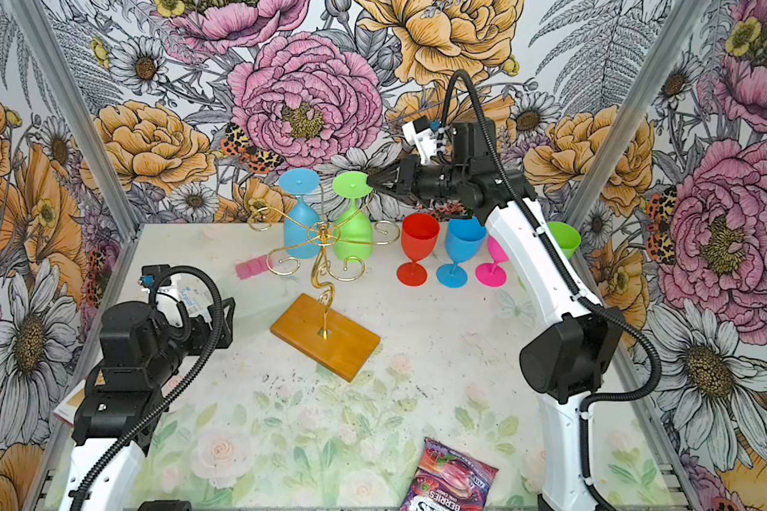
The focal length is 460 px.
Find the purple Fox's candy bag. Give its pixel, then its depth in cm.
(443, 502), 78.6 cm
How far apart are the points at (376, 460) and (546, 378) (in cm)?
39.1
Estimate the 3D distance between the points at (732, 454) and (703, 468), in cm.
7.7
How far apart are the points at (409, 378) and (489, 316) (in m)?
0.254
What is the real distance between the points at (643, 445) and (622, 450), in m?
0.058
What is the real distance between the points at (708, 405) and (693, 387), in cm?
4.3
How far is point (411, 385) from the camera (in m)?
0.954
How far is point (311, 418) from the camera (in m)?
0.907
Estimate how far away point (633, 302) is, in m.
1.043
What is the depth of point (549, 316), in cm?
57.8
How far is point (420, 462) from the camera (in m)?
0.841
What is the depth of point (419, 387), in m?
0.952
